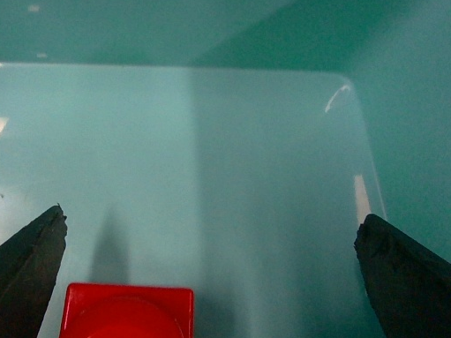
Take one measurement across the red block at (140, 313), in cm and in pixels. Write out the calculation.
True span ~ 3.4 cm
Edges: (63, 313), (193, 313)
Span in pixels = 193 - 63 = 130 px
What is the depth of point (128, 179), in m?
0.132
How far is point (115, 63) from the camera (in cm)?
14.7
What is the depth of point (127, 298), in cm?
9.0
